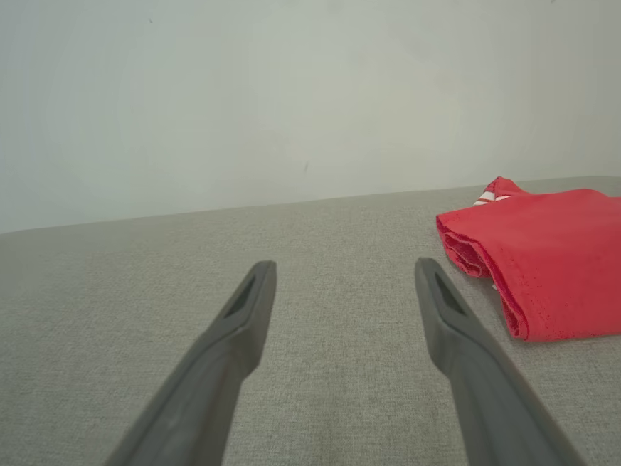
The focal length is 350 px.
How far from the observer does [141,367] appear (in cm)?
24.6

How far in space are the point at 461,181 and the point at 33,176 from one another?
0.79 metres

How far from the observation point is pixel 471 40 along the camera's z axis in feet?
1.59

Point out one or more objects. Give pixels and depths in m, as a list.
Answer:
- folded red garment [606,251]: 0.206 m

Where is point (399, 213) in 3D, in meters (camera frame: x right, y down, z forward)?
(0.099, -0.022, 0.377)

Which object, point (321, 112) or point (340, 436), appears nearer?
point (340, 436)

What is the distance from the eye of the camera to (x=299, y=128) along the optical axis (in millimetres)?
588

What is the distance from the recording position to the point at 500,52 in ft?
1.59

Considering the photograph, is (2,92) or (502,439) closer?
(502,439)

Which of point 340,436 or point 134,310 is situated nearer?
point 340,436

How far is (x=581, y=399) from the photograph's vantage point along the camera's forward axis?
0.16 metres

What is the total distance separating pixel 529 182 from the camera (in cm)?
43.4

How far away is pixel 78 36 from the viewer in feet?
1.96

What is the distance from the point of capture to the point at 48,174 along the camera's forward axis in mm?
714

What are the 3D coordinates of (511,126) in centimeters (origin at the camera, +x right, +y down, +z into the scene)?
(31.3, -16.8, 51.9)

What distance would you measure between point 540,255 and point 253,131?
0.49 m

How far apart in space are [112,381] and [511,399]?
257 mm

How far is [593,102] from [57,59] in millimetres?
839
